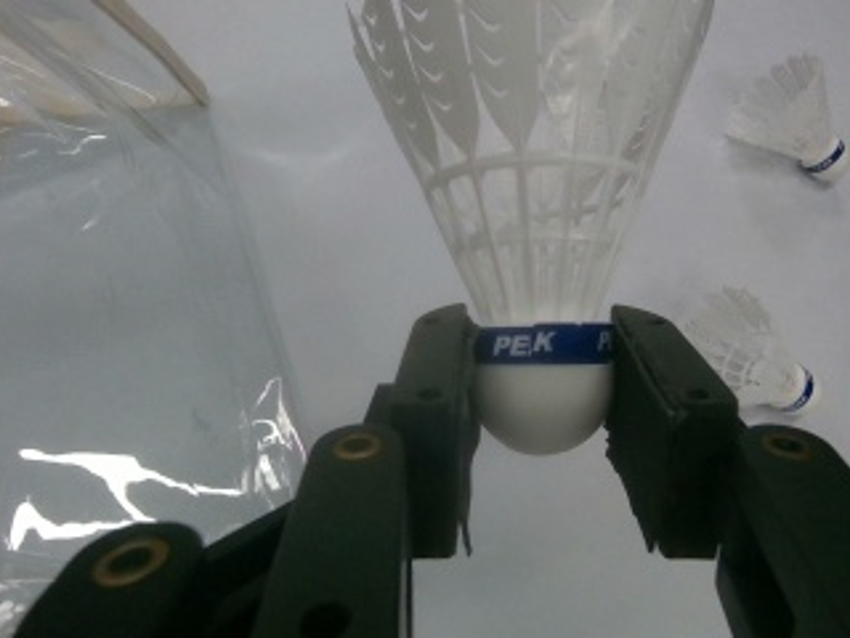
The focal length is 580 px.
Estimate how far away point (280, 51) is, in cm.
30.8
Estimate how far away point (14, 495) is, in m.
0.21
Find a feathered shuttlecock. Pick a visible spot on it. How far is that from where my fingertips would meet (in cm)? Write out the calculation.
Where the fingertips would meet: pixel (533, 357), depth ≈ 11.4 cm
Feathered shuttlecock: pixel (729, 328), depth ≈ 30.6 cm
Ahead = object depth − fingertip depth = 30.6 − 11.4 = 19.2 cm
Right of the fingertips ≈ 12.1 cm
Down from the fingertips ≈ -0.3 cm
Total distance = √(ahead² + right² + down²) = √(19.2² + 12.1² + (-0.3)²) = 22.7 cm
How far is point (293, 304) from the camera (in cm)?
26.3
